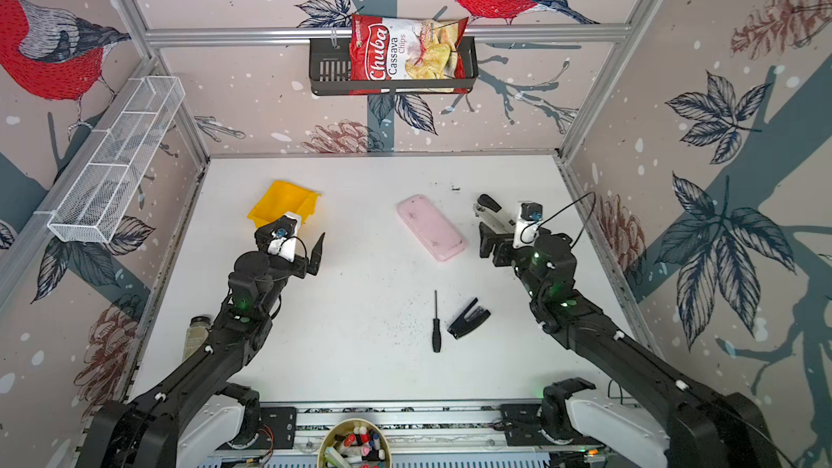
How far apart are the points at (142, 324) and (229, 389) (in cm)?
40.7
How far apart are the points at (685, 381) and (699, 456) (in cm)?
8.8
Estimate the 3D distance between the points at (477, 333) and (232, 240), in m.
0.67
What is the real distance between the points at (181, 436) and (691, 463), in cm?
56.7
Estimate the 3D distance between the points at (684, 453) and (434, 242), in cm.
61.6
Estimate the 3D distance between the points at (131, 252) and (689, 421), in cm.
105.1
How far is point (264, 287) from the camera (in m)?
0.64
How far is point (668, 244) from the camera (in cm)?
85.2
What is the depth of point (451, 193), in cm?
114.2
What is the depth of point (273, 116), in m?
1.17
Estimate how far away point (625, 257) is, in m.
1.00
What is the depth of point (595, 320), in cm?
59.2
